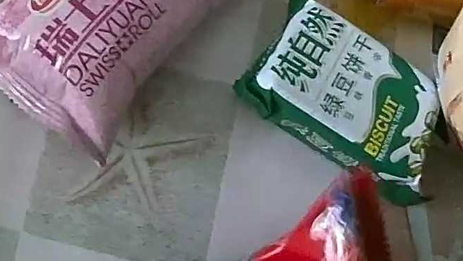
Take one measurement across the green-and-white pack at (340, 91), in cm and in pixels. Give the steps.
Actual span ≈ 6.2 cm
Opposite edges: (271, 46), (426, 148)
Span in pixels = sqrt((426 - 271)^2 + (148 - 46)^2) = 186 px
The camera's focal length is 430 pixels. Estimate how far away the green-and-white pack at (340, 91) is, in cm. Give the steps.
Distance from the camera = focal length * actual span / span in pixels = 430 * 6.2 / 186 = 14.3 cm
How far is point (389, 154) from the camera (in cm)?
13.6
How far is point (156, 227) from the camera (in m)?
0.132
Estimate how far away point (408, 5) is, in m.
0.155
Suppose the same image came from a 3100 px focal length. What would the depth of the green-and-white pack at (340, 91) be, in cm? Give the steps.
Distance from the camera = focal length * actual span / span in pixels = 3100 * 6.2 / 186 = 103.3 cm
